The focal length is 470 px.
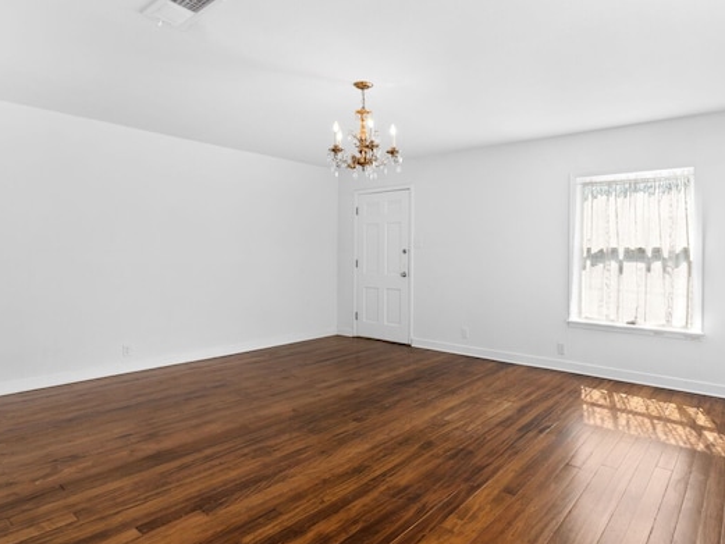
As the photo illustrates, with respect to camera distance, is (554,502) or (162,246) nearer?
(554,502)

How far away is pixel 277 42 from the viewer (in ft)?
9.49

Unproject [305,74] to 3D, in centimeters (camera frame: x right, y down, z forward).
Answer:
(-41, -144, 339)

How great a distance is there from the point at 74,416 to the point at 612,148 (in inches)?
216

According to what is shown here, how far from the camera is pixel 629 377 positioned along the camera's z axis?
4682 millimetres

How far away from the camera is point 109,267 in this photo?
198 inches

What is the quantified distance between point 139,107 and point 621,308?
5.12 meters

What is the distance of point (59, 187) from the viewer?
4.67 metres

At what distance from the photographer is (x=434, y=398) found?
419cm

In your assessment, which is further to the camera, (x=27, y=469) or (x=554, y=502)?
(x=27, y=469)

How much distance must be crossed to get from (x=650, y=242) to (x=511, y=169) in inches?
67.1

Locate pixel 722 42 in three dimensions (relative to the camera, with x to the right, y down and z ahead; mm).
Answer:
(2224, -1417, 2742)

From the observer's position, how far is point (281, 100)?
13.2ft

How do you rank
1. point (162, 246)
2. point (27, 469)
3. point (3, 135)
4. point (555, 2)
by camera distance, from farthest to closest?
point (162, 246)
point (3, 135)
point (27, 469)
point (555, 2)

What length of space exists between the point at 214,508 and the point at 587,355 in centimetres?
405

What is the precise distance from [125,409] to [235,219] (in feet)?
9.18

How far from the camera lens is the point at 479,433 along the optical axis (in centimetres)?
337

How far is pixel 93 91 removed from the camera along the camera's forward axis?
3909 millimetres

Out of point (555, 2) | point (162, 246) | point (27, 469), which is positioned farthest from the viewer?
point (162, 246)

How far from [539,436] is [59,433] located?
11.2ft

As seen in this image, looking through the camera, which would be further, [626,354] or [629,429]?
[626,354]

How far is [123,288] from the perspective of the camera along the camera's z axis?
5.13m

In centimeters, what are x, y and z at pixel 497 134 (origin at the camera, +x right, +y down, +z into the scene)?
(148, -151, 501)
